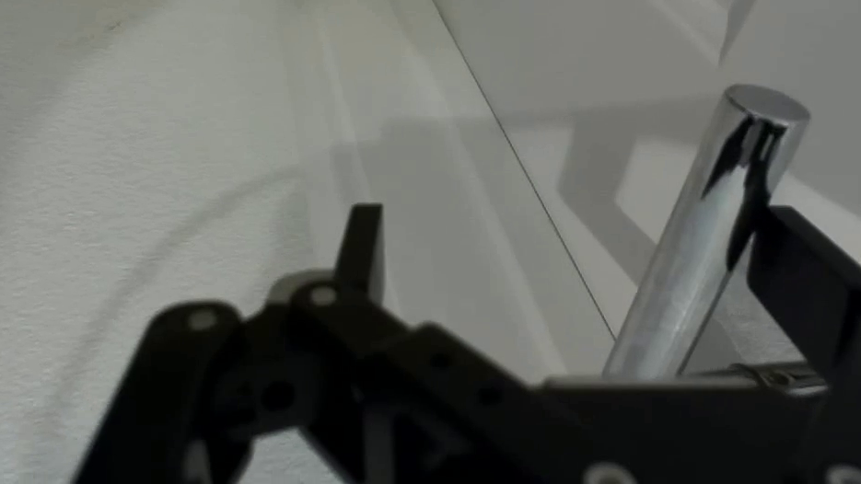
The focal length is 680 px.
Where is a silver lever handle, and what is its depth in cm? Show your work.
Location: (697, 254)
Endpoints: (668, 222), (740, 256)
Size in the image = √((740 − 668)² + (256 − 222)²) = 80 px
Actual size ≈ 1.9 cm
Depth = focal length × actual size / size in the image = 680 × 1.9 / 80 = 16.1 cm
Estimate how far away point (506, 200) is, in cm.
36.2
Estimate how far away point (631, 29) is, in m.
0.306
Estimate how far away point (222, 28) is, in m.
0.720
